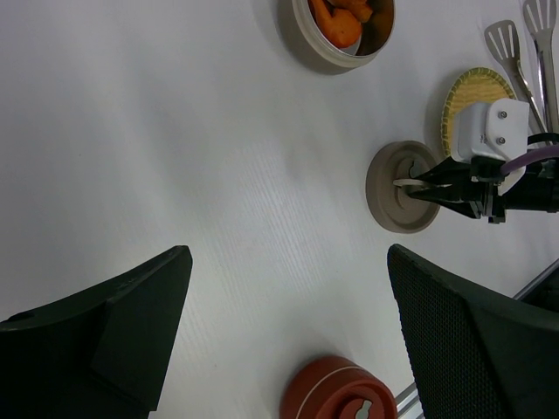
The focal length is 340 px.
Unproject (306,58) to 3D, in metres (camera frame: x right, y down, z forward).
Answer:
(0.023, -0.154, 0.347)

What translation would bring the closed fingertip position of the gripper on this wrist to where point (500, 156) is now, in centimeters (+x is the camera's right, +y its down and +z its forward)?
(15.9, -5.9, 10.0)

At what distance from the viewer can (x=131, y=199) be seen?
0.961 feet

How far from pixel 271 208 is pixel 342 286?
0.131 m

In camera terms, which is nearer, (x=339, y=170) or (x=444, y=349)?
(x=444, y=349)

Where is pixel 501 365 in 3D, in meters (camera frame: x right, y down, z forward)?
(0.045, 0.032, 0.069)

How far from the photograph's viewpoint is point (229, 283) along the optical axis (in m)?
0.336

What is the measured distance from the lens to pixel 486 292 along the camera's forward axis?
0.092 m

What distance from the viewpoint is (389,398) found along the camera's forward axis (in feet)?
1.166

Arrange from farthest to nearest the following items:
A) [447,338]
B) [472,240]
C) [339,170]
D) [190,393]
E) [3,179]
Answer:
[472,240] > [339,170] > [190,393] > [3,179] > [447,338]

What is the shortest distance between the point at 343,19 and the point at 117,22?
0.217 m

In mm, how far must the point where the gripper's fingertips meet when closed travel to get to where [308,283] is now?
238

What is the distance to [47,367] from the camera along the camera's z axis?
6.3 cm

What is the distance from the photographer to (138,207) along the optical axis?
29.6 centimetres

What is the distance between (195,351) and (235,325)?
0.044 meters

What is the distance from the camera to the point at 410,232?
0.422 metres

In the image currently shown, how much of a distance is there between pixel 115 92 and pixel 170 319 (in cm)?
23.3

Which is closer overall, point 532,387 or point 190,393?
point 532,387

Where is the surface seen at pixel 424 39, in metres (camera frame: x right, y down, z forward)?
(0.184, -0.222, 0.440)

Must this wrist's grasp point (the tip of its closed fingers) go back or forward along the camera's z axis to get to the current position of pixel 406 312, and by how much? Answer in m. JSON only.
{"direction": "back", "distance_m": 0.024}

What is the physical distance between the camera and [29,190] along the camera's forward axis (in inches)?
10.23

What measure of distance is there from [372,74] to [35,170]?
0.355m

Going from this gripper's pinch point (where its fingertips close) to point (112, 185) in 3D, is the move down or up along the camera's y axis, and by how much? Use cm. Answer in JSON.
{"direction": "up", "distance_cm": 4.0}

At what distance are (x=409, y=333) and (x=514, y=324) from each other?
6.1 cm

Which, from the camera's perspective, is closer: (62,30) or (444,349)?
(444,349)

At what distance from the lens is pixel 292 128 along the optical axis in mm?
359

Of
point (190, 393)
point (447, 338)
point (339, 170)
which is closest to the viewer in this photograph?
point (447, 338)
